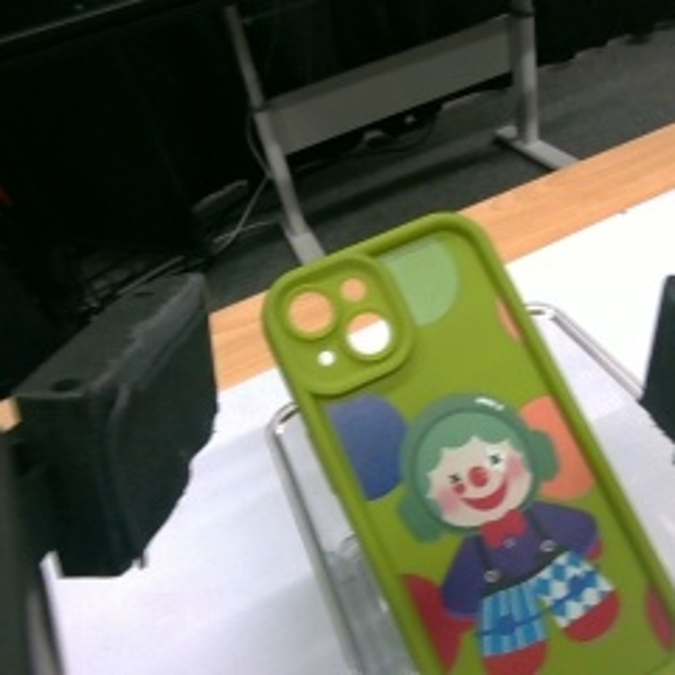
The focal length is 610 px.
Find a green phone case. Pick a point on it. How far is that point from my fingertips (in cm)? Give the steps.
Where the fingertips would meet: pixel (445, 349), depth ≈ 11.2 cm
Green phone case: pixel (516, 569), depth ≈ 17.0 cm
Forward = object depth - fingertip depth = 17.0 - 11.2 = 5.8 cm
Right of the fingertips ≈ 2.5 cm
Down from the fingertips ≈ 6.2 cm
Distance = √(forward² + right² + down²) = √(5.8² + 2.5² + 6.2²) = 8.9 cm
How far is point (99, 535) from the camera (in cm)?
7.6
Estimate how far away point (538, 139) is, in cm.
183.8
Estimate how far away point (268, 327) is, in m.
0.182
